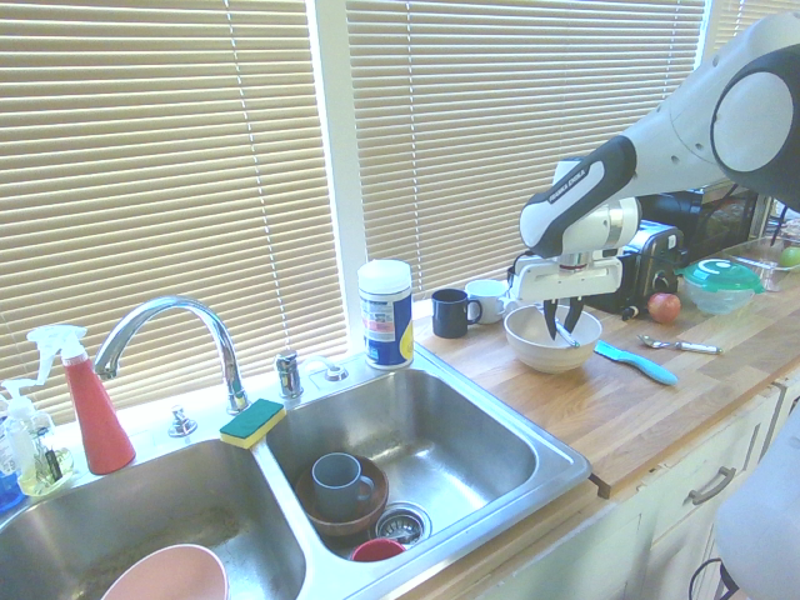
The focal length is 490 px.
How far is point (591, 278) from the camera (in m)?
0.897
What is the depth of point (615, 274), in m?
0.897
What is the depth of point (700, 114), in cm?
47.6
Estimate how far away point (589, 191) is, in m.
0.609
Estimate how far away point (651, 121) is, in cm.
54.1
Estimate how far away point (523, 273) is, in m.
0.874
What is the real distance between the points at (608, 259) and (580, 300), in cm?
9.4
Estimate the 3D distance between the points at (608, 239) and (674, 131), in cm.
23.7
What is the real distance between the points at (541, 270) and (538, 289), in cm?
3.7
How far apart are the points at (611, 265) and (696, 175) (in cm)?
37.1
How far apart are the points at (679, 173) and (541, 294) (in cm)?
39.0
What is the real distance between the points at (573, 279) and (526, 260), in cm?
9.4
